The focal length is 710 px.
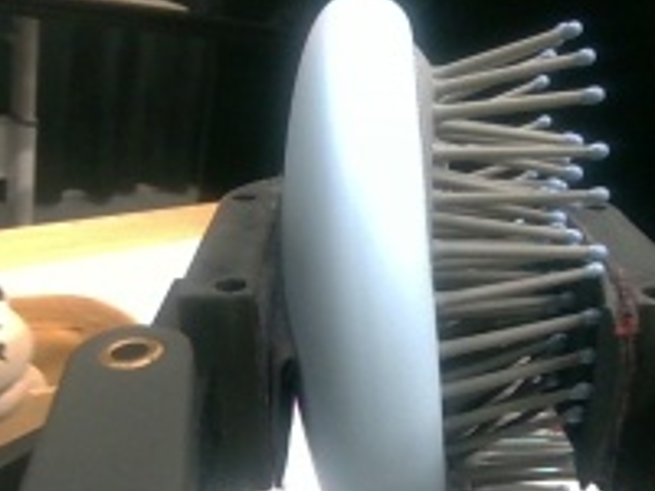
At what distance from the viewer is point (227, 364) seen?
8.6cm

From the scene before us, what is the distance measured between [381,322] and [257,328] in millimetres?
15

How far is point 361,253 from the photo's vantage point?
82 millimetres

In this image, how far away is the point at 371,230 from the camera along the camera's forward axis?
3.25 inches

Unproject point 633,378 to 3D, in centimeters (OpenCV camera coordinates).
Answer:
(3.8, 1.6, 8.5)

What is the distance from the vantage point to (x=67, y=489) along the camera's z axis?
6.1 centimetres

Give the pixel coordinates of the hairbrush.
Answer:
(371, 374)

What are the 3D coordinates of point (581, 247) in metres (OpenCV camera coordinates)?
(0.036, 0.000, 0.099)

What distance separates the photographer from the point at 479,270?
0.102 m

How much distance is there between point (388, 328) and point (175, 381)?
0.96 inches

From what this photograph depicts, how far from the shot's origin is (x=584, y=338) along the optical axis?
9.5 centimetres

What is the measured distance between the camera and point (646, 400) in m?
0.086

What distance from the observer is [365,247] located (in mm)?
82
